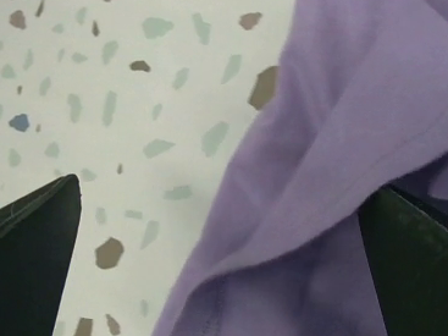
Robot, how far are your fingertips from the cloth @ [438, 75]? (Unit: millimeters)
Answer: 75 millimeters.
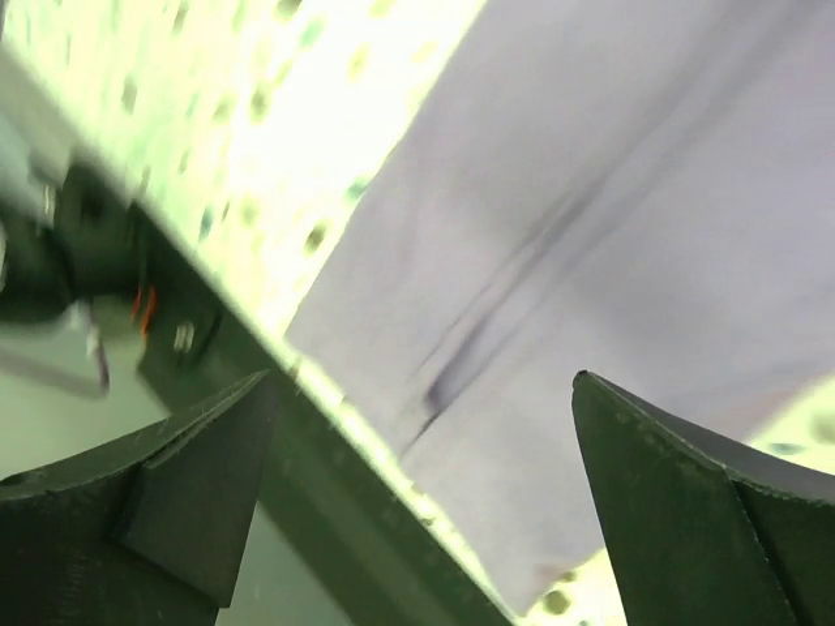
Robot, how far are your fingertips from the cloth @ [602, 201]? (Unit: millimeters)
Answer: 160 millimeters.
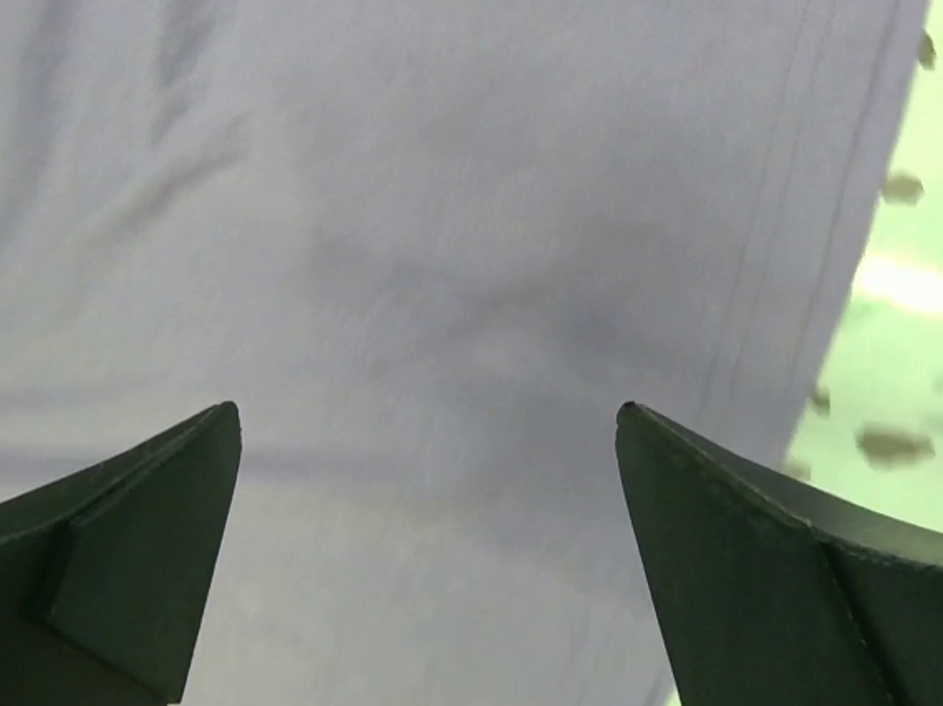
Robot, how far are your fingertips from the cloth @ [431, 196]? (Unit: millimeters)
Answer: 94 millimeters.
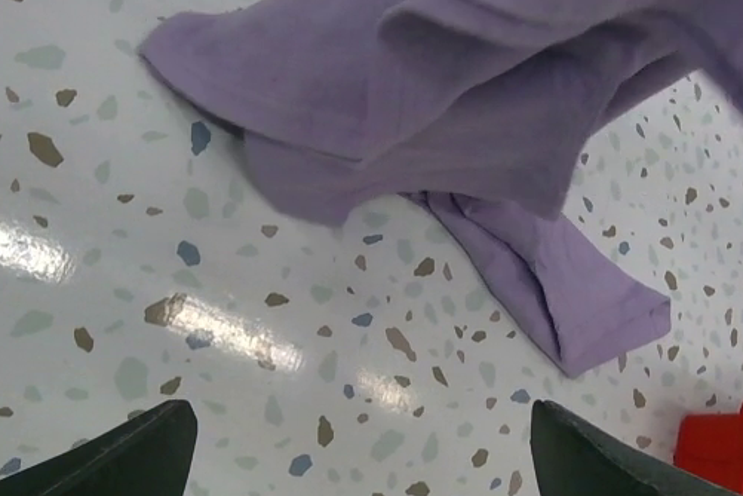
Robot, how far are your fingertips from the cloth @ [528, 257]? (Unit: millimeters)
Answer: 340 millimeters.
